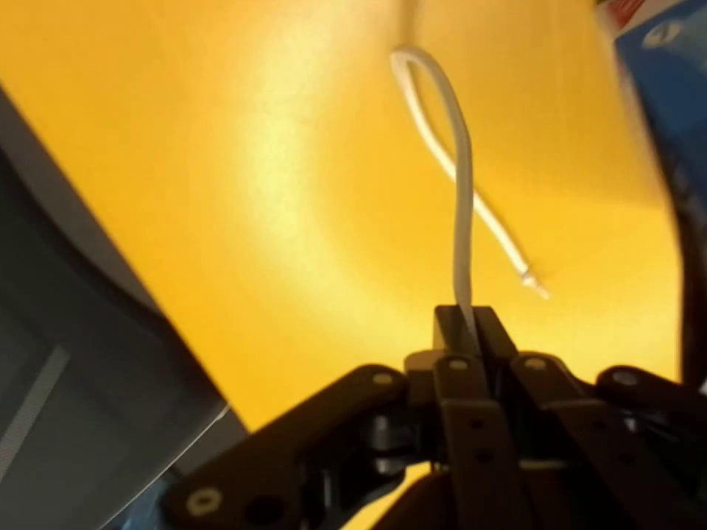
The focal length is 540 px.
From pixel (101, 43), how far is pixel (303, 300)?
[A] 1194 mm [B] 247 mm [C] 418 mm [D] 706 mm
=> B
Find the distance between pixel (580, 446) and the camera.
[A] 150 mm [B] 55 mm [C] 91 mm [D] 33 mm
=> C
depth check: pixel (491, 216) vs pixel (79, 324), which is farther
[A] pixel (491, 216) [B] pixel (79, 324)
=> B
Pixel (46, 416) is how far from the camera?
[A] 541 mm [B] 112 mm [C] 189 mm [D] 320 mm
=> A
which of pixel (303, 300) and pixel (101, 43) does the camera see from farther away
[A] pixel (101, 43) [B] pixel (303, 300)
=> B
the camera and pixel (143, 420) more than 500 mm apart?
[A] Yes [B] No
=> A
